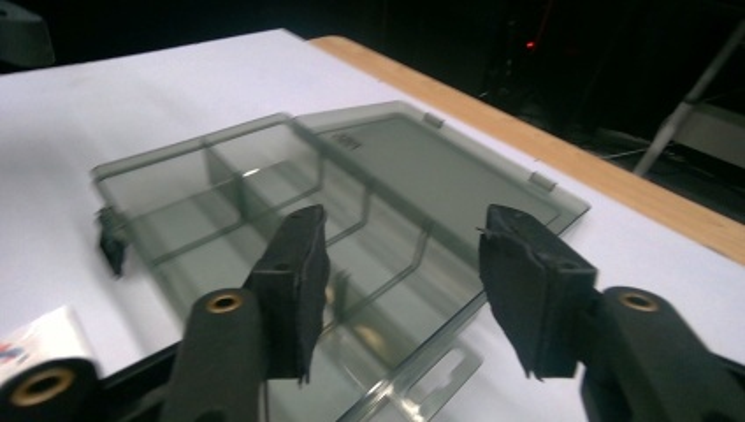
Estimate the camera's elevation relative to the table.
The camera is at 184 mm.

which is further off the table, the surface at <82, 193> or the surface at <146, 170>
The surface at <146, 170> is higher.

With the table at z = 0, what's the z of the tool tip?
I'd estimate 105 mm.

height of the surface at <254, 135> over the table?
Its height is 32 mm.

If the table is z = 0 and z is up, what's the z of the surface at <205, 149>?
Its height is 32 mm.

